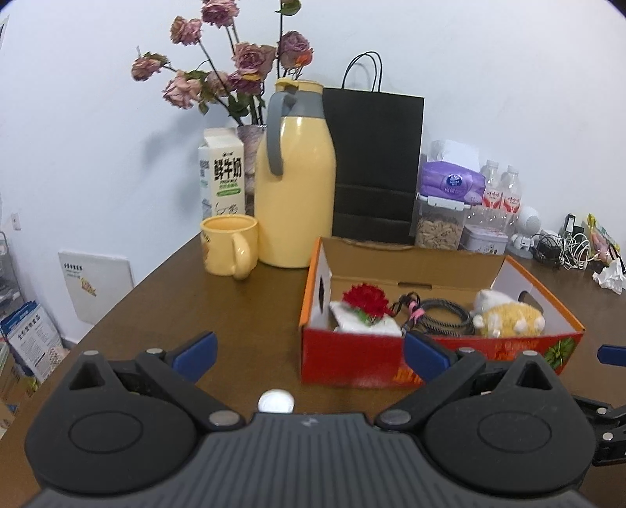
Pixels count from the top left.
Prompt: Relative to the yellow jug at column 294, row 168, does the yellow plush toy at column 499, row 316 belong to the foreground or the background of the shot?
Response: The foreground

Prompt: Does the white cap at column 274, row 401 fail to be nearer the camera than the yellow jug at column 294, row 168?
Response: No

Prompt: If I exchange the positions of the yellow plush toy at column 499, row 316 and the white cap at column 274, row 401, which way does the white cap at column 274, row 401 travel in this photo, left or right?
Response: Right

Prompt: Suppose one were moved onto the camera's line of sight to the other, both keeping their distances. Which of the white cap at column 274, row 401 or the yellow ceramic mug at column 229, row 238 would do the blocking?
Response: The white cap

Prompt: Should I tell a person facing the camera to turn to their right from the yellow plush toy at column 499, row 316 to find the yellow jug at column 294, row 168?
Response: Yes

